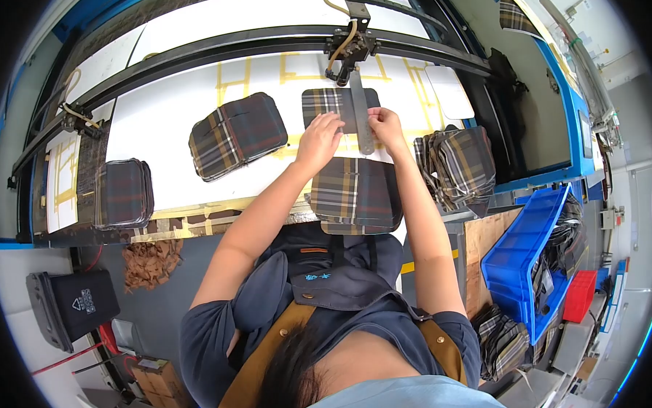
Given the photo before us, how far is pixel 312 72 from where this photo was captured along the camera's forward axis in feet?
1.656

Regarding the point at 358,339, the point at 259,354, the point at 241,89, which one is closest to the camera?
the point at 259,354

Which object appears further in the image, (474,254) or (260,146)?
(474,254)

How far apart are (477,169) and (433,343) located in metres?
0.408

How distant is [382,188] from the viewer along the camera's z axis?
0.496 m

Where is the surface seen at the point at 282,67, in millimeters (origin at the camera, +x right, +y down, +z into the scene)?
(-113, -348, 492)

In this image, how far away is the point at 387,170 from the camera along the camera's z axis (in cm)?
50.2

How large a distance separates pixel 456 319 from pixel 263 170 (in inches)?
17.84

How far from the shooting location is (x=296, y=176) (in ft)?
1.419

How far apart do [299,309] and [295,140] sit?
14.03 inches

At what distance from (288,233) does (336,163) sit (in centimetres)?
25.3

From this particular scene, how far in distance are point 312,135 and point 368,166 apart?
0.146 meters

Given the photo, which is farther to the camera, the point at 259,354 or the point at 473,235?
the point at 473,235

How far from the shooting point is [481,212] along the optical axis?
0.526 metres

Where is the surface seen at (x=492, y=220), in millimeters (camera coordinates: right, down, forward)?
(545, 54, 586)

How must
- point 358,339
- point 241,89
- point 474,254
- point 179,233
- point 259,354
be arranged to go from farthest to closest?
point 474,254 → point 241,89 → point 179,233 → point 358,339 → point 259,354

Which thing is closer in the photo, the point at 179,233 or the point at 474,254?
the point at 179,233

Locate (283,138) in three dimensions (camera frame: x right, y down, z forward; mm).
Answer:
(-92, -141, 460)

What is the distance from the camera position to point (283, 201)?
0.421m

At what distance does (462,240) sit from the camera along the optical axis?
1.904 ft

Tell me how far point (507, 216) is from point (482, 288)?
0.270 metres

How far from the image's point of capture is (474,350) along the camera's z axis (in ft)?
0.658

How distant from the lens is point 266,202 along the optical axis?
0.403 m
